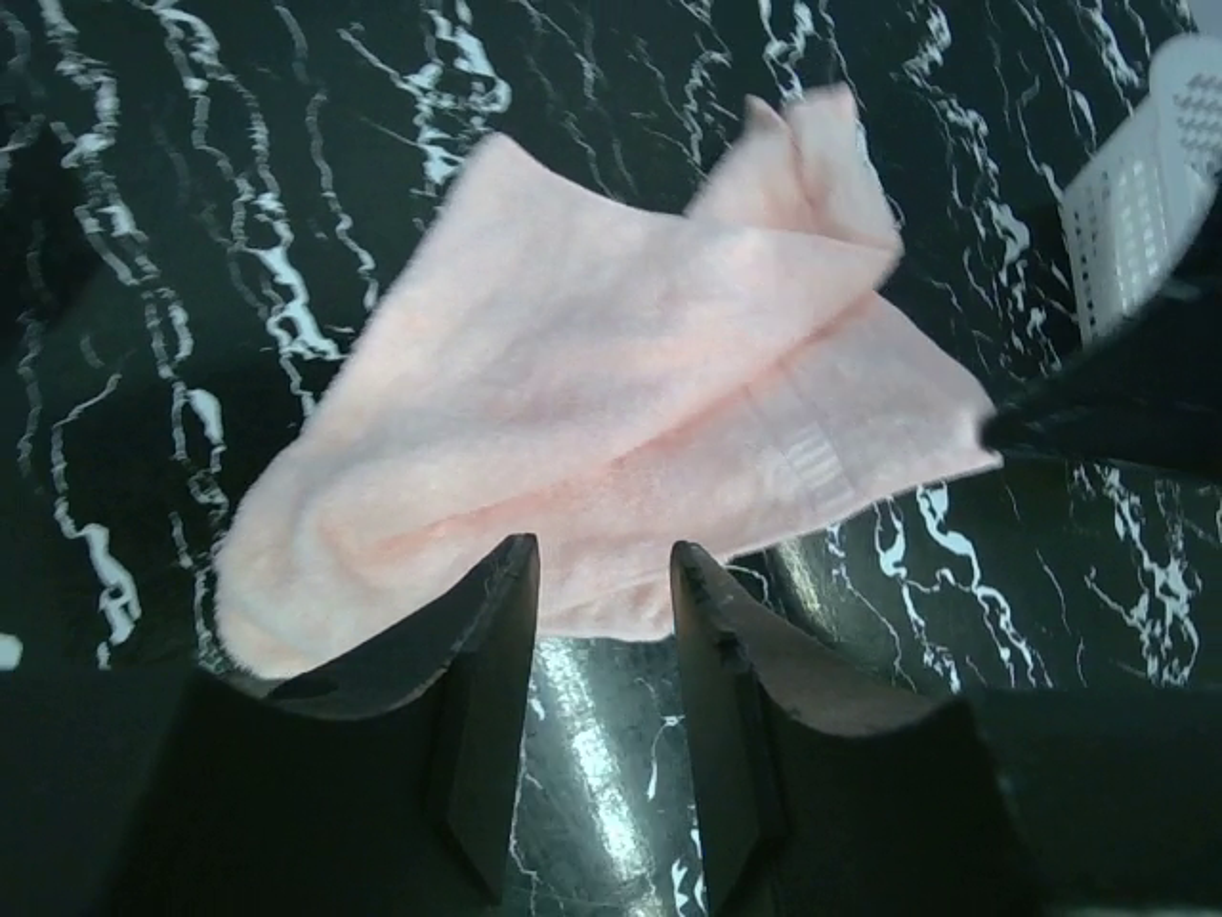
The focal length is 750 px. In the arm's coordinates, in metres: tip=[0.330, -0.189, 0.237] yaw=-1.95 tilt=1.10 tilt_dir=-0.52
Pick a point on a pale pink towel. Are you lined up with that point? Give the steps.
Pale pink towel: pixel (592, 373)
Where the gripper would land if lowered vertically: (479, 598)
Offset right in the picture: about 0.045 m
Offset up in the picture: about 0.106 m
Picture right, in the arm's axes = (cos(yaw), sin(yaw)) = (cos(-1.95), sin(-1.95)) = (-0.370, -0.929)
Picture up, in the arm's axes = (-sin(yaw), cos(yaw)) = (0.929, -0.370)
Move = offset right * picture right + offset up * picture up = 0.045 * (-0.370, -0.929) + 0.106 * (0.929, -0.370) = (0.082, -0.081) m
Target = tip + move = (0.330, -0.189) + (0.082, -0.081) = (0.412, -0.270) m
Length of the move = sqrt(0.082^2 + (-0.081)^2) = 0.115 m
Lined up (within 0.02 m)? 0.115 >= 0.02, so no
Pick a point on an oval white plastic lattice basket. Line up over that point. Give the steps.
Oval white plastic lattice basket: pixel (1131, 209)
Where the gripper would land if lowered vertically: (479, 598)
Offset right in the picture: about 0.353 m
Offset up in the picture: about 0.228 m
Picture right, in the arm's axes = (cos(yaw), sin(yaw)) = (cos(-1.95), sin(-1.95)) = (-0.370, -0.929)
Picture up, in the arm's axes = (-sin(yaw), cos(yaw)) = (0.929, -0.370)
Move = offset right * picture right + offset up * picture up = 0.353 * (-0.370, -0.929) + 0.228 * (0.929, -0.370) = (0.081, -0.412) m
Target = tip + move = (0.330, -0.189) + (0.081, -0.412) = (0.411, -0.601) m
Length of the move = sqrt(0.081^2 + (-0.412)^2) = 0.420 m
Already lined up (within 0.02 m)? 0.420 >= 0.02, so no
